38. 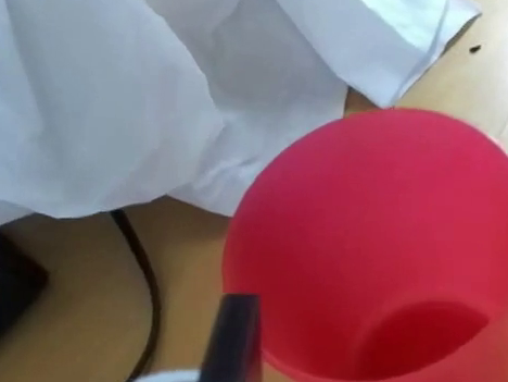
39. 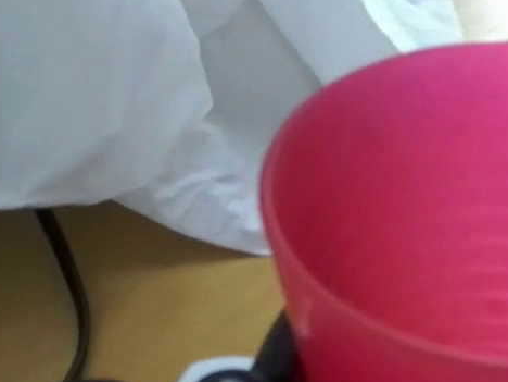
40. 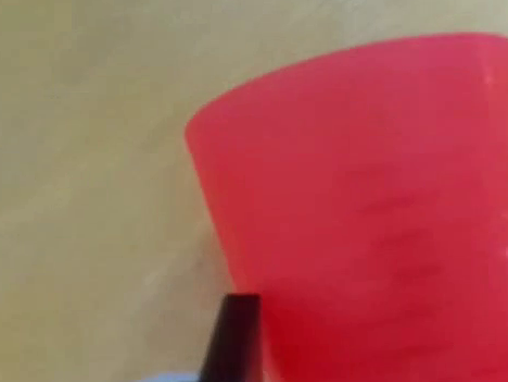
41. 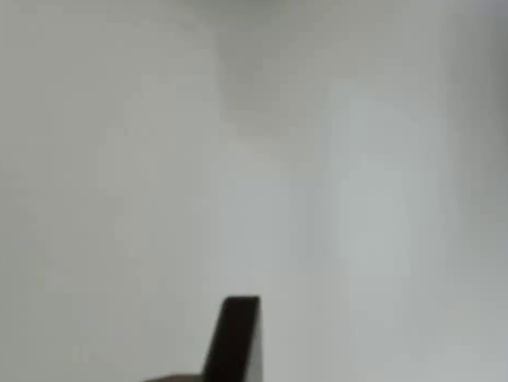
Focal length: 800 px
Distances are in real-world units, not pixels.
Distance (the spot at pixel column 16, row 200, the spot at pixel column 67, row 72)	0.072 meters
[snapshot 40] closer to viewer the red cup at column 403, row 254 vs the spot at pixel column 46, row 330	The red cup at column 403, row 254
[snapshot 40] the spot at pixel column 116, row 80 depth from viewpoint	0.230 meters
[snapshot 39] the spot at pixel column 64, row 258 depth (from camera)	0.248 meters
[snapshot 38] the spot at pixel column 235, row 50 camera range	0.333 meters
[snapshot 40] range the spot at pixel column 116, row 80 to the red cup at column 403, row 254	0.115 meters
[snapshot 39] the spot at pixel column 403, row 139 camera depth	0.135 meters
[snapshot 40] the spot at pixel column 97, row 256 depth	0.219 meters
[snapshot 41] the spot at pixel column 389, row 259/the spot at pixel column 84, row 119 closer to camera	The spot at pixel column 84, row 119
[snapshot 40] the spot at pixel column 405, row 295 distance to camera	0.146 meters
